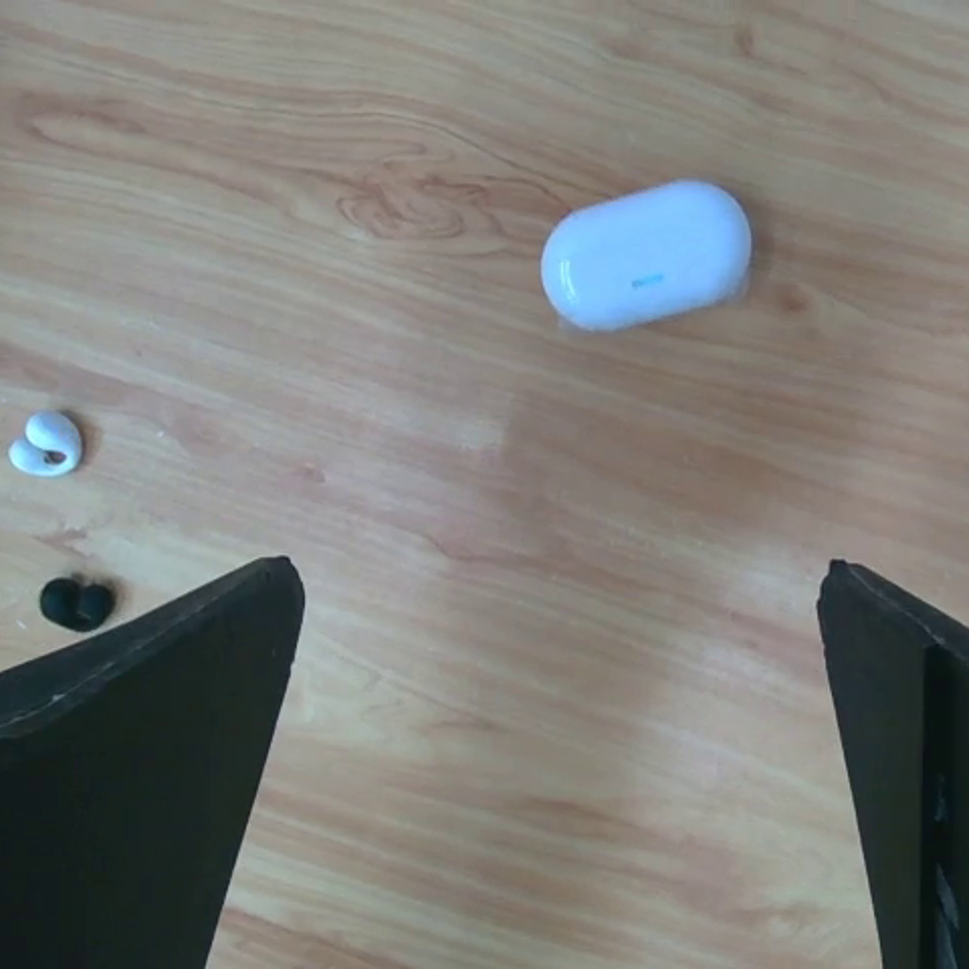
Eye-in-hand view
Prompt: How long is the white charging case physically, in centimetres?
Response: Probably 6.7 cm.

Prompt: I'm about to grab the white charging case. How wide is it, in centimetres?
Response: I'd put it at 3.9 cm.

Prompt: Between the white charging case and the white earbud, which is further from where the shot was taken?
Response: The farther one is the white earbud.

